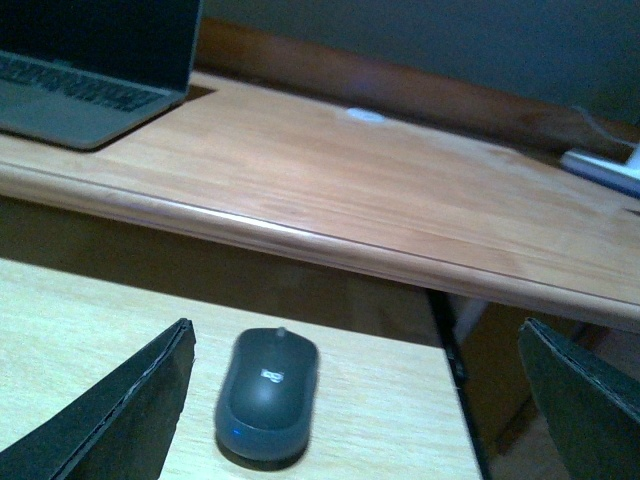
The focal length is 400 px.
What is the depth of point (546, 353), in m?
0.089
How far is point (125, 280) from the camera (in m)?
0.313
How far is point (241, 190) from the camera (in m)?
0.316
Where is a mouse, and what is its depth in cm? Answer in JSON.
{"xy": [267, 392], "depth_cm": 21.5}
